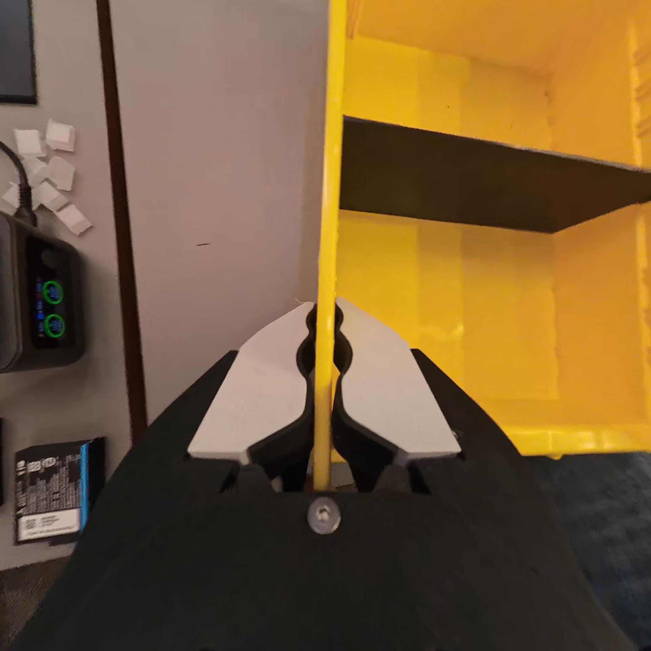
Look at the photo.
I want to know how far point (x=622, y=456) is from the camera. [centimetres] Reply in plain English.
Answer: Point (x=622, y=456) sits about 22.2 cm away.
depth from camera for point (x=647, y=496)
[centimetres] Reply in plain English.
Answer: Looks like 21.2 cm.
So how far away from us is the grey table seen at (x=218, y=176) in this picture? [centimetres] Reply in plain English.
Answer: Roughly 17.9 cm from the viewpoint.
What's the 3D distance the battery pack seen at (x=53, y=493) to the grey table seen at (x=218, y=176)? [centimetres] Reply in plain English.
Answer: My estimate is 21.1 cm.
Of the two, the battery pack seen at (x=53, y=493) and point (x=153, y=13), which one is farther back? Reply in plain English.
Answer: Point (x=153, y=13).
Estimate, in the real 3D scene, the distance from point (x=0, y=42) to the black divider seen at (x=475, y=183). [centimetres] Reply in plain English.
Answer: Looks like 30.1 cm.
